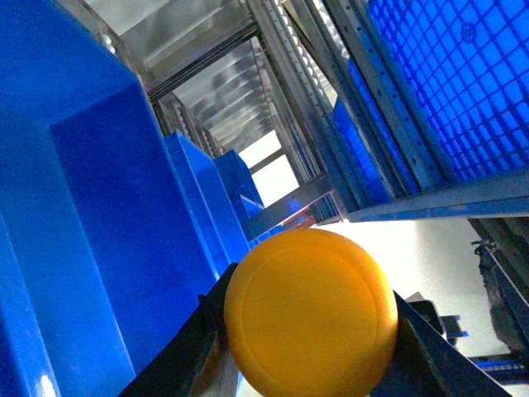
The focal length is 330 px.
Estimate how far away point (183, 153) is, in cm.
74.9
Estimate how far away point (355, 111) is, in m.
0.714
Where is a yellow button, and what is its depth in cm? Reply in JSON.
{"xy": [311, 308], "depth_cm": 7.2}
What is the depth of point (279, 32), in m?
1.073
